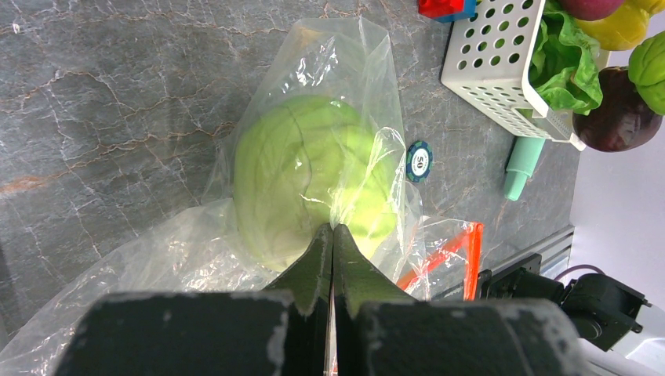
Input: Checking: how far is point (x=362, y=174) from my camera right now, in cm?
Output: 15.3
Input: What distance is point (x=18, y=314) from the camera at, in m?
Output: 0.154
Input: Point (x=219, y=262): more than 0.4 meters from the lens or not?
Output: no
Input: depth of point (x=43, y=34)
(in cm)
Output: 14.3
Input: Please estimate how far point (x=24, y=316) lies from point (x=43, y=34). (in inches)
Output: 5.0
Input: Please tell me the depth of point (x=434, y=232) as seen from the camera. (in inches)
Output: 14.4
